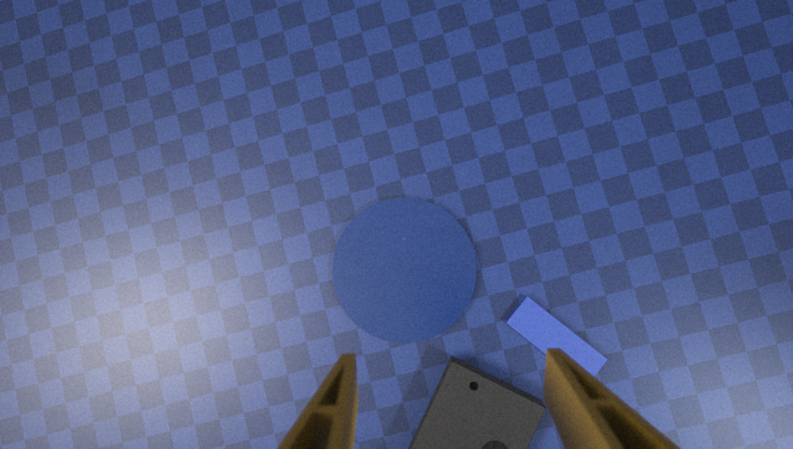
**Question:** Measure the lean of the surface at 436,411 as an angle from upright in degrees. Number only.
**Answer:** 90

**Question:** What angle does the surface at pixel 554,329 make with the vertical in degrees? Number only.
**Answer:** 90

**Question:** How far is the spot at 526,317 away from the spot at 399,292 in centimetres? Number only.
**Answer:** 8.8

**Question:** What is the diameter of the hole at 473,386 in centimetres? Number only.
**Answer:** 0.6

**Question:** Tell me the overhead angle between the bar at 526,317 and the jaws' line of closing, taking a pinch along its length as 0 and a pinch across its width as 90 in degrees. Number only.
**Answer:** 40

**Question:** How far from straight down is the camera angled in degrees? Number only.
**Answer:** 7

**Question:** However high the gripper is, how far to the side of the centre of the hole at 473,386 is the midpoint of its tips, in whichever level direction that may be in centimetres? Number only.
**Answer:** 5.6

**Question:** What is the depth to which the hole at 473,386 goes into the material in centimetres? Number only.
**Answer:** 0.5

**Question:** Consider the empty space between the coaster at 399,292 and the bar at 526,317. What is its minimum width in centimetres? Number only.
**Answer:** 2.8

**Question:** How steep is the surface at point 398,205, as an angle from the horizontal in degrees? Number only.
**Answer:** 0

